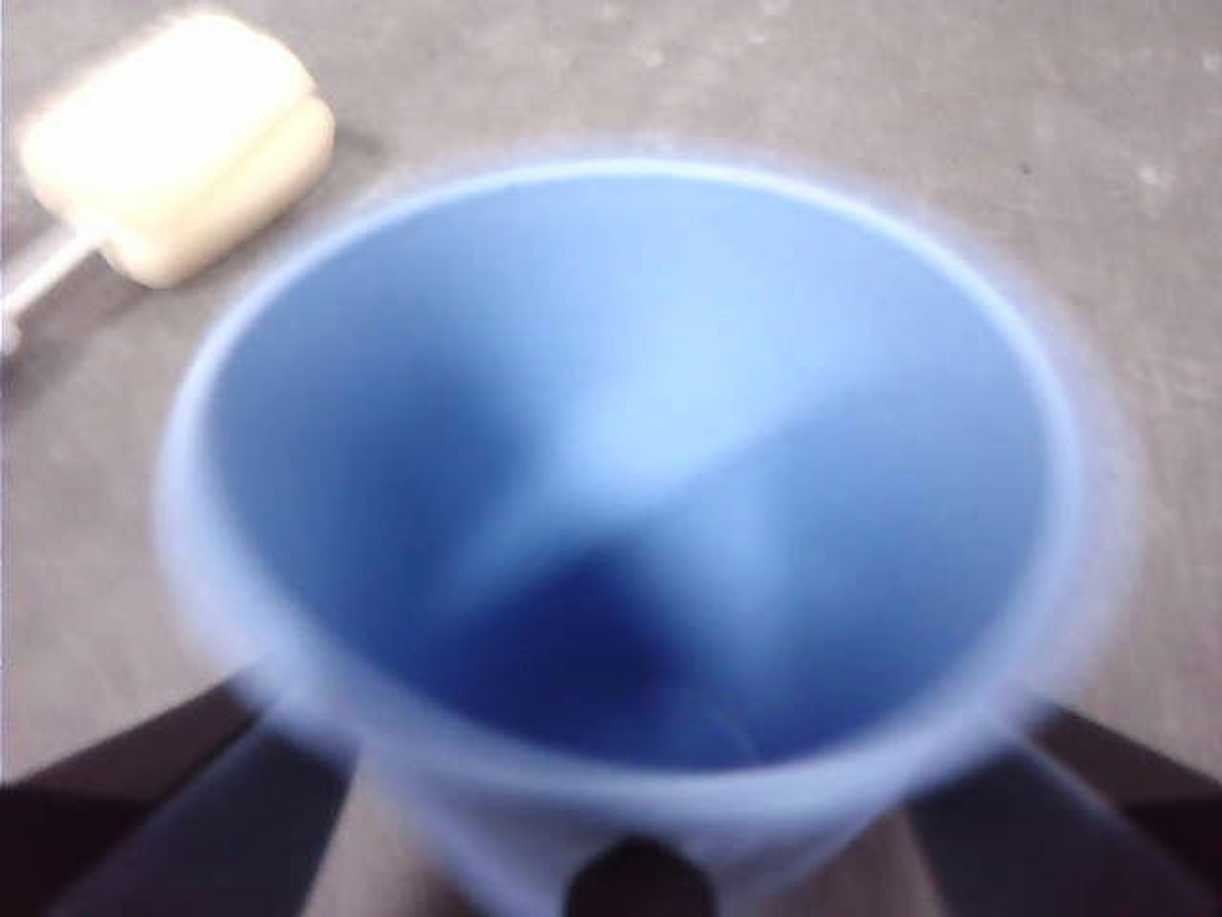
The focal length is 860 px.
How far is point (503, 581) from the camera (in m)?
0.133
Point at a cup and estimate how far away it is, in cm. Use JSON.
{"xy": [631, 478], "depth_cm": 12.9}
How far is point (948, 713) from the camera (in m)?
0.064
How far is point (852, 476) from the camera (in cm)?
10.5
